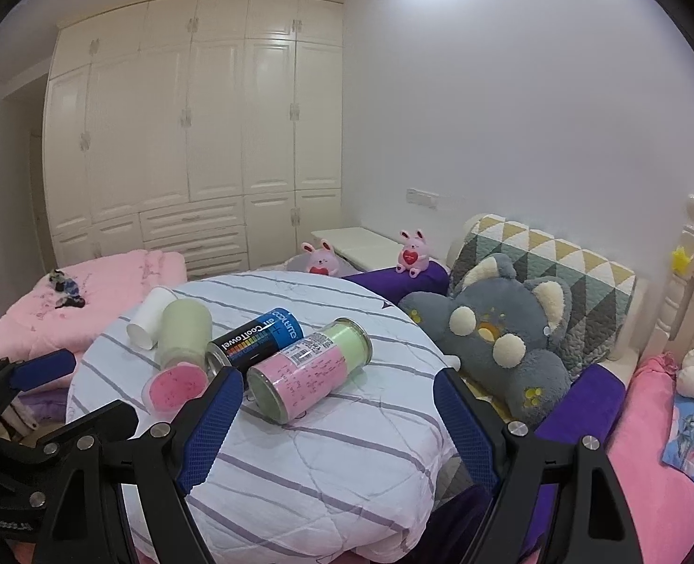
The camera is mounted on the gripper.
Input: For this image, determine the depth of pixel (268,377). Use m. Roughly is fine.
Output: About 0.25 meters.
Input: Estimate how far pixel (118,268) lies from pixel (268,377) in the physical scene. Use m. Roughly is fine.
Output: That's roughly 1.35 meters.
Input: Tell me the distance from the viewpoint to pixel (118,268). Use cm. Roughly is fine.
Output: Maybe 109 centimeters.
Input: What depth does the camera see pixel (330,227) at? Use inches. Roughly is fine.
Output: Roughly 94 inches.
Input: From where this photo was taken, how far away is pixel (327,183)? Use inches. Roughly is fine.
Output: 88 inches, roughly.
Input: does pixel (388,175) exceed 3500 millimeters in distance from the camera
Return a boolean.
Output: False
